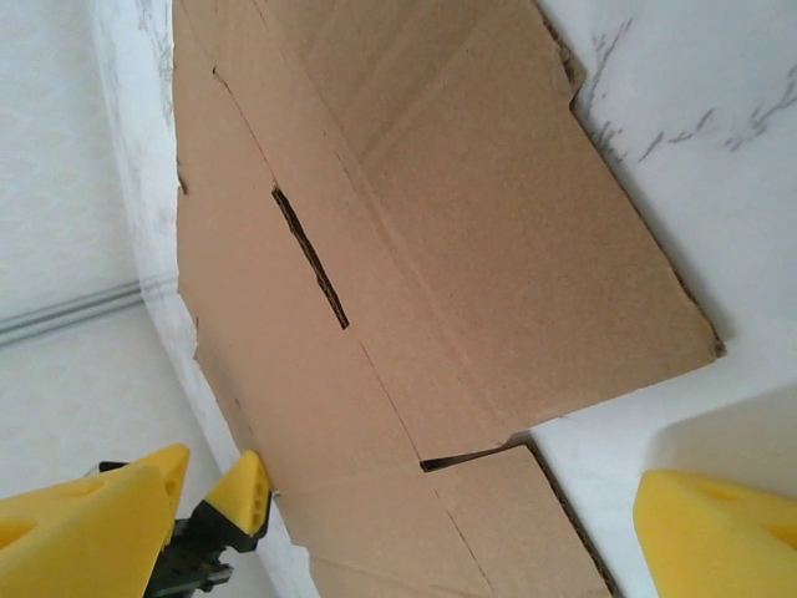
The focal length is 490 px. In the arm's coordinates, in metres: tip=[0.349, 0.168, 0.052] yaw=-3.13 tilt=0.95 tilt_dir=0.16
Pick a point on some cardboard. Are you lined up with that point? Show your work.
Cardboard: at (421, 273)
Spot straight below the gripper: (543, 406)
Error right in the image ≈ -0.043 m
Error up in the image ≈ 0.016 m
Image right, in the arm's axes = (cos(yaw), sin(yaw)) = (cos(-3.13), sin(-3.13)) = (-1.000, -0.012)
Image up, in the arm's axes = (-sin(yaw), cos(yaw)) = (0.012, -1.000)
Move = error right × image right + error up × image up = -0.043 × (-1.000, -0.012) + 0.016 × (0.012, -1.000) = (0.043, -0.015) m
New position = tip + move = (0.349, 0.168) + (0.043, -0.015) = (0.392, 0.153) m
Distance to move = √(0.043² + (-0.015)²) = 0.046 m
Lined up (within 0.02 m)? 0.046 ≥ 0.02, so no
